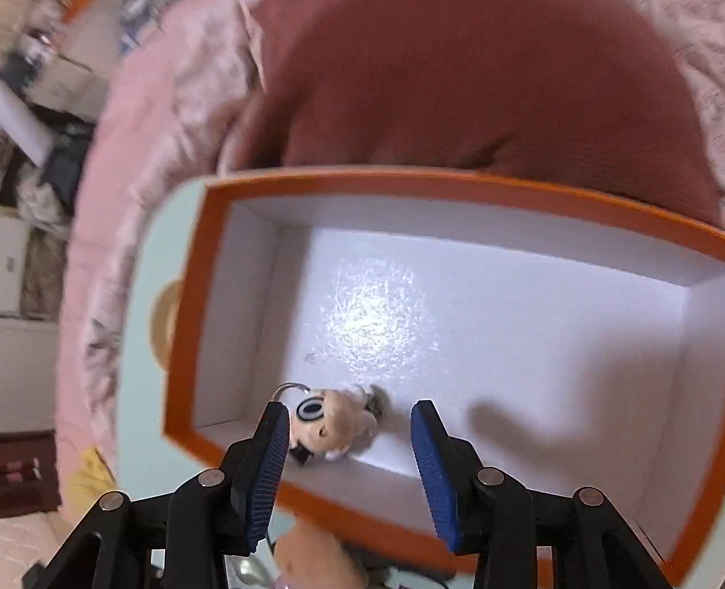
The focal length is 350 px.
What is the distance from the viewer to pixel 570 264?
0.146 metres

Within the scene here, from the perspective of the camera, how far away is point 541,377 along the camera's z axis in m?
0.145

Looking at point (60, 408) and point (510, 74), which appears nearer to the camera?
point (510, 74)

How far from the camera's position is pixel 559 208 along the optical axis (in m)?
0.109

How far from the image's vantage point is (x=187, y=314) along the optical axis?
0.165 metres

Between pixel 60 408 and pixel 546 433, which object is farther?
pixel 60 408

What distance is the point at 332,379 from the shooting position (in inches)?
7.48

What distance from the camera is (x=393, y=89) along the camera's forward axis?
0.502 feet

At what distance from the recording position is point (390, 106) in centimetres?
15.9

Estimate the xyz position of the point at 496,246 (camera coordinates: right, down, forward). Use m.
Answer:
(0.066, -0.025, 0.162)

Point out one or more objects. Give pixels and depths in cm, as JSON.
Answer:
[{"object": "red pillow", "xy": [462, 79], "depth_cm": 13.5}, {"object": "box", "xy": [462, 182], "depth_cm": 11.5}, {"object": "small plush keychain", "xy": [326, 425], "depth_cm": 14.9}]

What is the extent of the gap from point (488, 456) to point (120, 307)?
0.417 meters

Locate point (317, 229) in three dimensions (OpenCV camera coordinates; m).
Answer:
(-0.027, -0.040, 0.210)

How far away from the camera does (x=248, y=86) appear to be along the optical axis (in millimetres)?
403

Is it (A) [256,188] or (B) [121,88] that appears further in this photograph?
(B) [121,88]

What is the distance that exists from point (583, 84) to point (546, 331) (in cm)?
11.9

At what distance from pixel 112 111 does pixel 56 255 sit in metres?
1.062

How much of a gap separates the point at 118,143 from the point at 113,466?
77.2cm
